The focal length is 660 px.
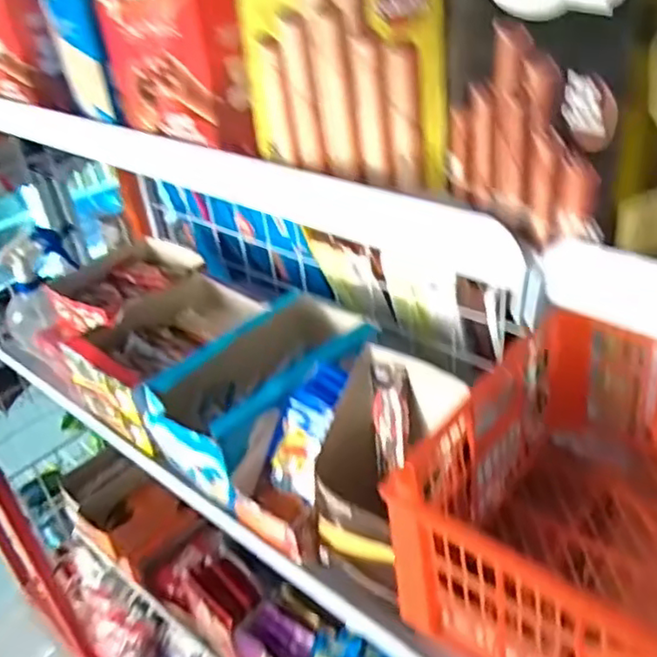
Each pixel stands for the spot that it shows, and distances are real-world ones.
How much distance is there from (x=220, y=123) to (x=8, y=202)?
87.82 inches

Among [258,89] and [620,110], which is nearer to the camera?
[620,110]

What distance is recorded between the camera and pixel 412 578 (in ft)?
1.595

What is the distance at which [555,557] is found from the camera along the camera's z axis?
537mm

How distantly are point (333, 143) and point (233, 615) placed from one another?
0.746 metres

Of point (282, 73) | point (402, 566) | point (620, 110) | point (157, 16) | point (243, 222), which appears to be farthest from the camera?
point (243, 222)

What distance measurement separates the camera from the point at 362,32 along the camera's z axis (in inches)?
12.42

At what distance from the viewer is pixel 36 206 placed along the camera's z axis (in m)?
2.403

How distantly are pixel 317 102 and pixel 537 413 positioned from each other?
0.384 m

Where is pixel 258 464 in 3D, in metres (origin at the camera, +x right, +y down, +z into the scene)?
(-0.069, 0.135, 0.676)

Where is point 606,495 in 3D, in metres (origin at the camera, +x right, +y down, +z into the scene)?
(0.243, 0.145, 0.574)

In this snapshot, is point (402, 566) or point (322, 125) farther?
point (402, 566)

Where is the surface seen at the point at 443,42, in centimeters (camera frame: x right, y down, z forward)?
(5.6, -13.9, 31.4)

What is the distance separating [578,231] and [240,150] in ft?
0.748

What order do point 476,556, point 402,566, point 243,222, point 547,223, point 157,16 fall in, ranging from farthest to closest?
point 243,222 > point 402,566 > point 476,556 > point 157,16 > point 547,223

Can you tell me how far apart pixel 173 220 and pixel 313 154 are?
31.75 inches

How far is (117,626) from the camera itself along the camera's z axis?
1.252m

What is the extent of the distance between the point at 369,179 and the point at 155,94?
0.527 ft

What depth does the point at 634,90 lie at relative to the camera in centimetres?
22.5

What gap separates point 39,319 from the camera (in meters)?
0.977

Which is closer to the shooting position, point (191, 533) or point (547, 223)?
point (547, 223)

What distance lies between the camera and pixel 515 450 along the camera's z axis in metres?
0.584

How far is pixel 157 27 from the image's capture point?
0.390 m
